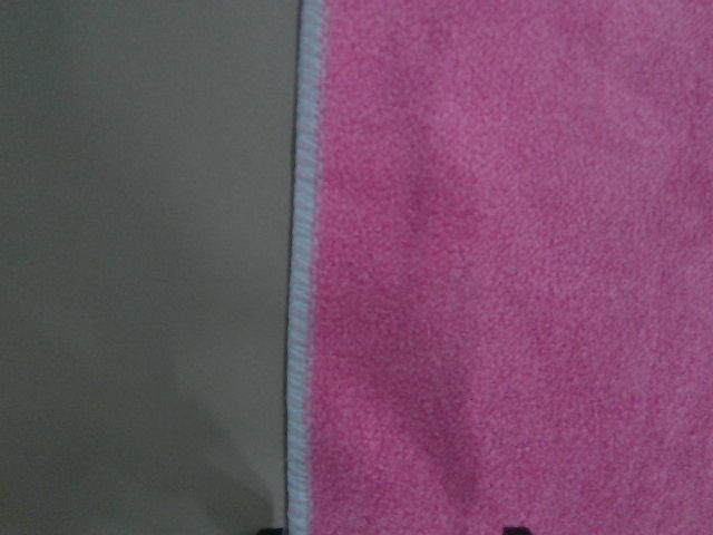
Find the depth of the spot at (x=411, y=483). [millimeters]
158 mm
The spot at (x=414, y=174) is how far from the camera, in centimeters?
15 cm
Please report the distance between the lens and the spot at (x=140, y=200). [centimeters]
14 cm
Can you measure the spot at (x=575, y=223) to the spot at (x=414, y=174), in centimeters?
5 cm
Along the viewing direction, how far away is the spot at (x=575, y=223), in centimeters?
16 cm
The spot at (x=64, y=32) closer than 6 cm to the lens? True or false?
False
